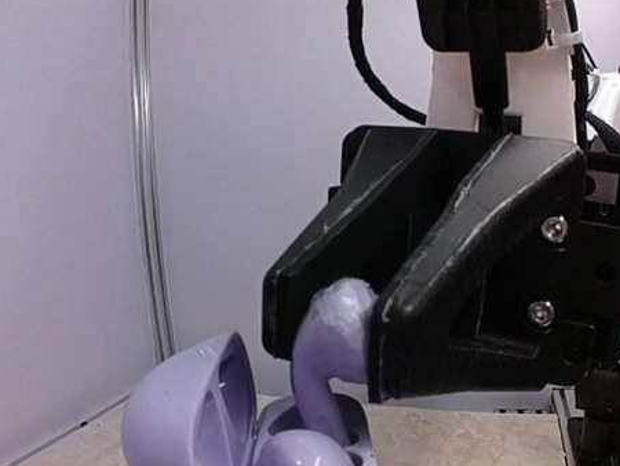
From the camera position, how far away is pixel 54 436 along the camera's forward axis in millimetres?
668

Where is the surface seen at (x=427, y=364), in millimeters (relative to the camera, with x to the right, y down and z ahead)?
(20, 22, 80)

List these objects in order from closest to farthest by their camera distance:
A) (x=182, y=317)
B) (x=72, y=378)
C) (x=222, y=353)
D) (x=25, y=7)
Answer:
(x=222, y=353)
(x=25, y=7)
(x=72, y=378)
(x=182, y=317)

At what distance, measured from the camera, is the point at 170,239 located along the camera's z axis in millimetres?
926

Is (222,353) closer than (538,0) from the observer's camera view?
Yes

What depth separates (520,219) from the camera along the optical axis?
0.316 ft

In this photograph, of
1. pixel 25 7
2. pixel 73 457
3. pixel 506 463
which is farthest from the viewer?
pixel 25 7

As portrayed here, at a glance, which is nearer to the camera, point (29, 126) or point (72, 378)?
point (29, 126)

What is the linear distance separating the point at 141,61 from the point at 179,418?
3.149 ft

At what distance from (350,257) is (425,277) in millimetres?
24

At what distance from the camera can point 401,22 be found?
28.48 inches

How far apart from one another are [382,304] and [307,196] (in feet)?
2.447

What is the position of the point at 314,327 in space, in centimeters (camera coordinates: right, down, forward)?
(0.1, 1.5, 7.6)

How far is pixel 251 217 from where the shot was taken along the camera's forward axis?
85.9 cm

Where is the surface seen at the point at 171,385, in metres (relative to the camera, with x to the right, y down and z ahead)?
(-0.020, 0.022, 0.066)

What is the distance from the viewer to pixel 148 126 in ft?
2.976

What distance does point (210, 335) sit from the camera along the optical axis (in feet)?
3.026

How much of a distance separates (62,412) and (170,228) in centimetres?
40.4

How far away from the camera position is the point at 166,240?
3.055 feet

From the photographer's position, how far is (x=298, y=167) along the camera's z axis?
817 mm

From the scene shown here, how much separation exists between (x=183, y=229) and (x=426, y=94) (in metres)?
0.506

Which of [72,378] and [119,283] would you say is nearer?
[72,378]

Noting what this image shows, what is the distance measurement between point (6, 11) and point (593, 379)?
0.935 meters
